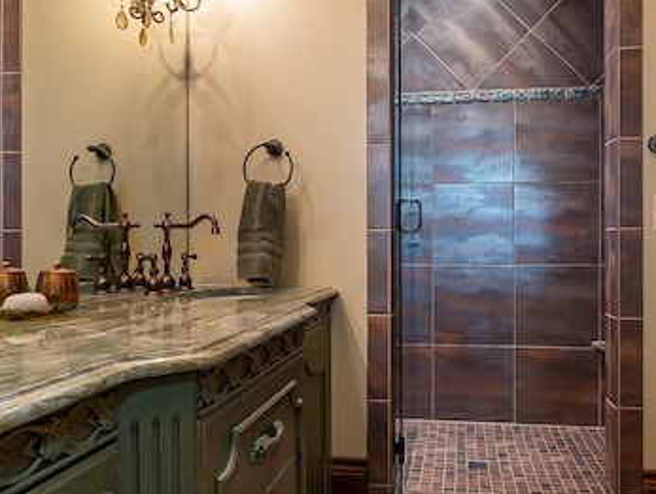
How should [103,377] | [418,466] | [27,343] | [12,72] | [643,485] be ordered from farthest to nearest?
[418,466]
[643,485]
[12,72]
[27,343]
[103,377]

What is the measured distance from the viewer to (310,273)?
272cm

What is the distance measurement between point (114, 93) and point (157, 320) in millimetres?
921

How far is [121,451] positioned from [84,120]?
115 cm

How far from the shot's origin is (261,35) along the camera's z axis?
273 centimetres

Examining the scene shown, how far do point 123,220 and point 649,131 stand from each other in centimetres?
177

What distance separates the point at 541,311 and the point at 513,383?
0.42 m

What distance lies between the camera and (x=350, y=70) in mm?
2678

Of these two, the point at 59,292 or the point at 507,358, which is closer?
the point at 59,292

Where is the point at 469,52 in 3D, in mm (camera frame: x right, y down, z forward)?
(772, -1072, 4117)

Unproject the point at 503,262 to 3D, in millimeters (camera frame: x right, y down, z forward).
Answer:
(962, 83, 4158)

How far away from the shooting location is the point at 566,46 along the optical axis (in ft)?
13.3

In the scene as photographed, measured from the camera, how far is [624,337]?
8.48 feet

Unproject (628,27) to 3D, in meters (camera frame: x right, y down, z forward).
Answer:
(1.01, -0.74, 2.57)

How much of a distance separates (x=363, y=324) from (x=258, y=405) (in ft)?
4.01

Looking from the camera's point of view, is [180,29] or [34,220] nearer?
[34,220]

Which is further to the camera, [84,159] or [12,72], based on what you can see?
[84,159]

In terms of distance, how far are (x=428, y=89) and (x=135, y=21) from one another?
7.04 ft

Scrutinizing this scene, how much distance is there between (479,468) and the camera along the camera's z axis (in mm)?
3286

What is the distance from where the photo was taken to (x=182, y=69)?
274 cm

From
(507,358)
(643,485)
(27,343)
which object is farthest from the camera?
(507,358)

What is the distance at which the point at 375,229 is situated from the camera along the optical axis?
8.77 ft

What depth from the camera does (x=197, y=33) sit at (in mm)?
2760
